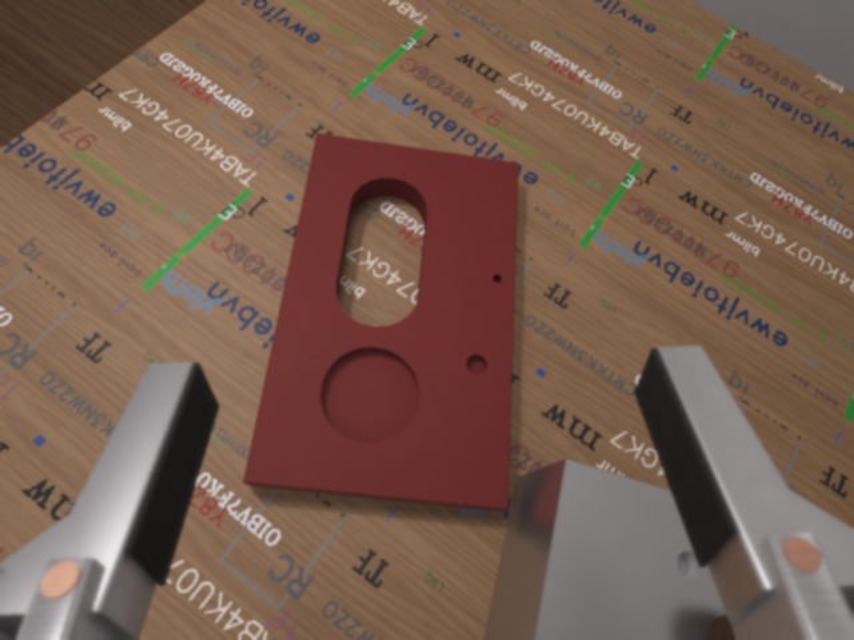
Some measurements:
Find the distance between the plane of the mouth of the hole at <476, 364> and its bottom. 0.5 cm
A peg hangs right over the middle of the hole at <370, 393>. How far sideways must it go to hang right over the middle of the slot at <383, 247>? 7.7 cm
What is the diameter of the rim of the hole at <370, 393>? 4.5 cm
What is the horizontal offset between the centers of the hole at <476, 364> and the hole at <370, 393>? 5.3 cm
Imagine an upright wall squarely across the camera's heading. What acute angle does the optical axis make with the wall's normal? 67°
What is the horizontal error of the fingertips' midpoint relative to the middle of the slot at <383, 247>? 10.9 cm
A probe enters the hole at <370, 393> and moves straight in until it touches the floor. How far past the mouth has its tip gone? 0.6 cm
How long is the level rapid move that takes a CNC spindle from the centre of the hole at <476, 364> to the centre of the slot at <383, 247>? 7.7 cm
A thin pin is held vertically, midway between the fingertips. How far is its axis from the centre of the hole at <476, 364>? 6.2 cm
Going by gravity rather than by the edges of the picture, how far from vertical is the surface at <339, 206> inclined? 90°
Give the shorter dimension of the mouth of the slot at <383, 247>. 4.2 cm
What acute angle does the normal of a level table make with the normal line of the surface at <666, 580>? 0°
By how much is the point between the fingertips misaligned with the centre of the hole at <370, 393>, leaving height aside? 3.4 cm
